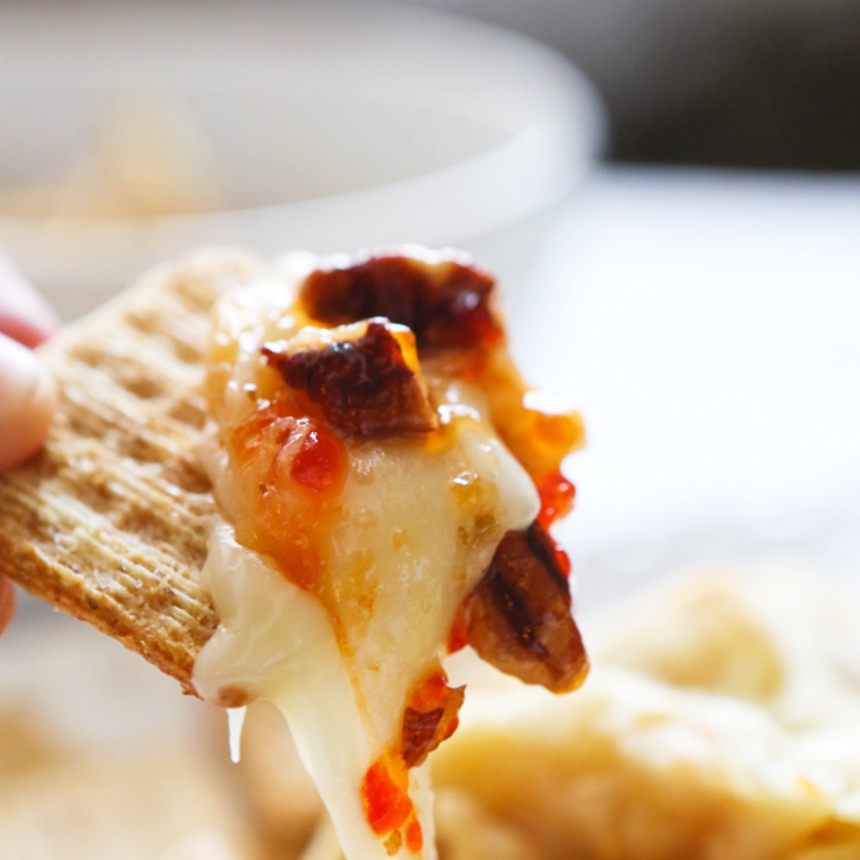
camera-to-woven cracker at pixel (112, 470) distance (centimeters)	20.7
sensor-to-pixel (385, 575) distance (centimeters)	19.1
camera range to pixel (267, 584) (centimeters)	19.1
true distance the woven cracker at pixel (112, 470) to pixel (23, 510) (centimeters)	0.9
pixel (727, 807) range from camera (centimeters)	22.9
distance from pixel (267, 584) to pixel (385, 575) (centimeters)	1.0
